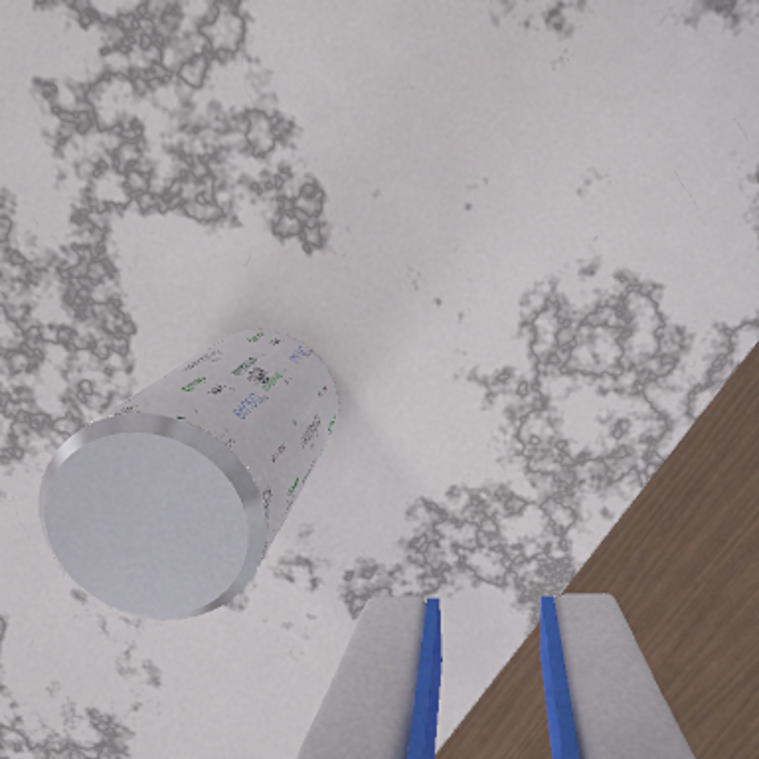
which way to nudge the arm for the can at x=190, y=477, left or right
Left.
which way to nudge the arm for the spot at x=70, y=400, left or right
Left.
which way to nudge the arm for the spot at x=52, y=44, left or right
Left.
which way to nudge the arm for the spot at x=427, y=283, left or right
Left.
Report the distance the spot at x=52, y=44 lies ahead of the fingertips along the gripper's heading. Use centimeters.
22 cm.
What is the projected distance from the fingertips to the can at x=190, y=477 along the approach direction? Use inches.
4 in.
